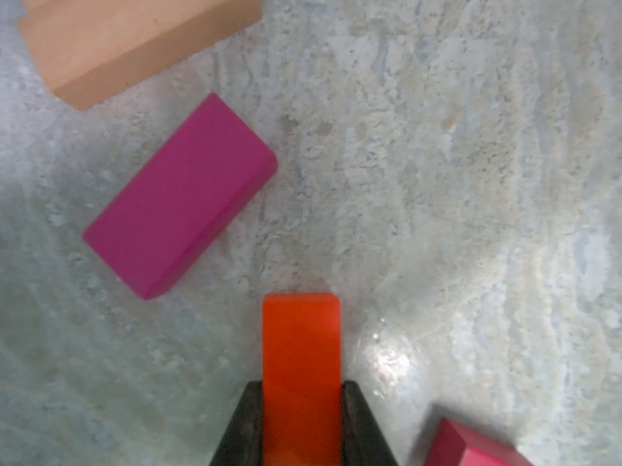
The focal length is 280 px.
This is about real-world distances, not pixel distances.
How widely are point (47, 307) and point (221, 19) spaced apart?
110 mm

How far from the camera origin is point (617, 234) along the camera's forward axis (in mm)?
102

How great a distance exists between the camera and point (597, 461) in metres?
0.100

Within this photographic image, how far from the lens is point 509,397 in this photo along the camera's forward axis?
0.099m

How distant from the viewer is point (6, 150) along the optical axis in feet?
0.306

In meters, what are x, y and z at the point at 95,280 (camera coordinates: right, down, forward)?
(-0.076, 0.016, 0.093)

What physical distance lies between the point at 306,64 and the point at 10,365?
143 mm

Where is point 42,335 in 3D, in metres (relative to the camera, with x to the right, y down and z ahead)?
(-0.094, 0.034, 0.092)

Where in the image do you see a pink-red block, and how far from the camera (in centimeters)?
(479, 456), 8.6 centimeters

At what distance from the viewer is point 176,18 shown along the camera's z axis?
0.277ft

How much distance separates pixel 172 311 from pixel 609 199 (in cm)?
15.8

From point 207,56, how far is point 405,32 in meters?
0.070

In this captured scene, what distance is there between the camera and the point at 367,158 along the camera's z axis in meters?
0.099

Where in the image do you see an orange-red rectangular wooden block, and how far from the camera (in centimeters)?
(300, 341), 8.2 centimeters

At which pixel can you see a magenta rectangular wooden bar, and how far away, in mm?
(178,196), 83 mm

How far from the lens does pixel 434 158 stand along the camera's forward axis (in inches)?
3.93

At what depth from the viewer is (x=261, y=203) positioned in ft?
0.316
